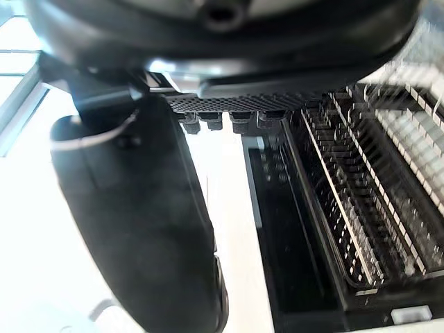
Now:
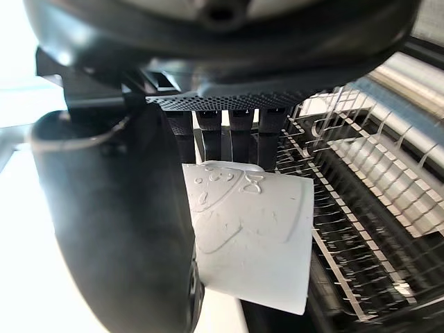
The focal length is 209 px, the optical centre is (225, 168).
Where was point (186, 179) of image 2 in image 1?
hidden
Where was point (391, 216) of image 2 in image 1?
[424, 194]
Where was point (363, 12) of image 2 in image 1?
on the gripper
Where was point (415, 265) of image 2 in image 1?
[436, 241]
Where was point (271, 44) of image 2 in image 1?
on the gripper
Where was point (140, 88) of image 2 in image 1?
on the gripper
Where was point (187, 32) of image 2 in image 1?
on the gripper
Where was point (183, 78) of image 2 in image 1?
on the gripper
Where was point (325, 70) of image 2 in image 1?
on the gripper
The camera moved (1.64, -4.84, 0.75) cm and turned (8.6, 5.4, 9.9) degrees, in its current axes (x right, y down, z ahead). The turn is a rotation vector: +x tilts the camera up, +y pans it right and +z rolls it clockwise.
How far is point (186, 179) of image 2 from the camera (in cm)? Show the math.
Match in image 1: hidden, so can't triangulate
Depth ~ 11.2 cm
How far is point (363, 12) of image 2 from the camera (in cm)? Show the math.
Match in image 1: it moves with the camera, so can't triangulate
Depth ~ 4.2 cm
